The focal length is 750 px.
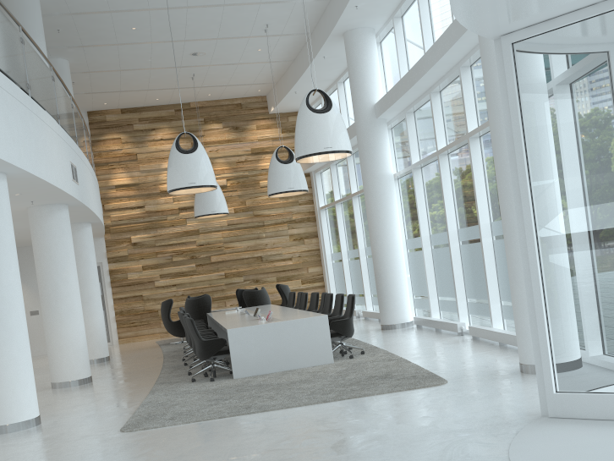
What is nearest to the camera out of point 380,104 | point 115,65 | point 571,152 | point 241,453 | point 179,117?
point 571,152

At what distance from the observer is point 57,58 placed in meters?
16.8

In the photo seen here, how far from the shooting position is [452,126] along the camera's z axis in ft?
41.7

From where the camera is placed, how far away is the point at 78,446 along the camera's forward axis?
7498 mm

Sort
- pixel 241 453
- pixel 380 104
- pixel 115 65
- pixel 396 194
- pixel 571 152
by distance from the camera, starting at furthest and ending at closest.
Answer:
pixel 115 65
pixel 396 194
pixel 380 104
pixel 241 453
pixel 571 152

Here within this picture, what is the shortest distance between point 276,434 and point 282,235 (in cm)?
1575

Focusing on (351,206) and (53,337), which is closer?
(53,337)

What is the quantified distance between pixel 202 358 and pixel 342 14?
7277mm

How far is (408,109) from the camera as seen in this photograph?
14.5 meters

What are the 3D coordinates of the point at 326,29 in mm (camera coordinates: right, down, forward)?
(405, -4182, 15924)

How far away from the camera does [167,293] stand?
2182cm

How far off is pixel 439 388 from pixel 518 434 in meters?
2.37

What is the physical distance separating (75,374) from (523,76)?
9504 mm

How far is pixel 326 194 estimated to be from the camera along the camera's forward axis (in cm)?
2214

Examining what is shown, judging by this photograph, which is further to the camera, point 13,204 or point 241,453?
point 13,204

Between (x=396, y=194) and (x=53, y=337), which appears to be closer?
(x=53, y=337)

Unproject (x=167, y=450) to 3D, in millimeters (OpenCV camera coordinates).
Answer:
(-1259, 1990, 6733)

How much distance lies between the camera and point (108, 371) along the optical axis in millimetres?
14359

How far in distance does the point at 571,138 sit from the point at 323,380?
4.95m

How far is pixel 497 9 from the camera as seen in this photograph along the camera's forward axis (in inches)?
214

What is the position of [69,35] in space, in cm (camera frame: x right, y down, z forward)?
(-474, -388, 1552)

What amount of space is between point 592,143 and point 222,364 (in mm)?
7713

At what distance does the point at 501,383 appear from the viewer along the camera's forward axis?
25.3 feet
